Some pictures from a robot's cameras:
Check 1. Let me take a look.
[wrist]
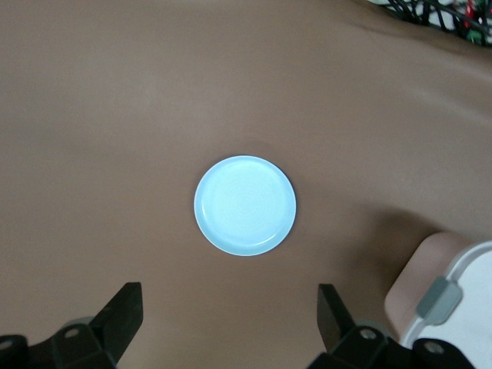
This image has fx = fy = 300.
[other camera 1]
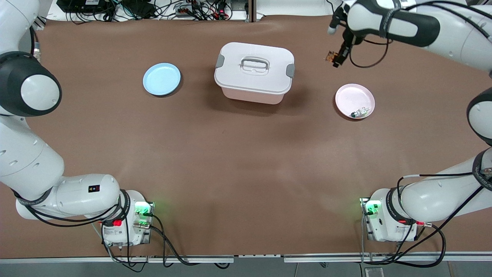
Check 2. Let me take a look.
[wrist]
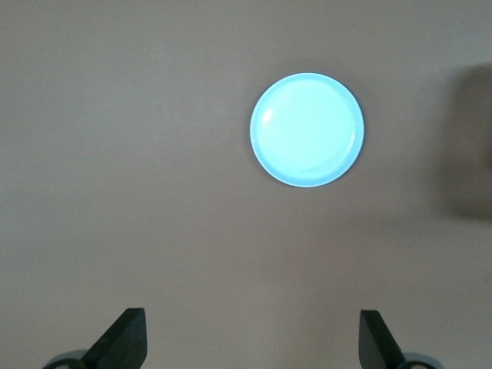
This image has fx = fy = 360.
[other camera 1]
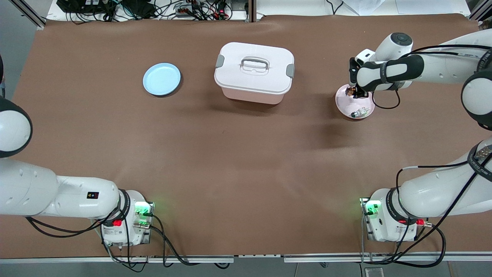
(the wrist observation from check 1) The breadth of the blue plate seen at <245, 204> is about 0.188 metres.
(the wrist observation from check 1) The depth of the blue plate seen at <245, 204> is 0.555 metres.
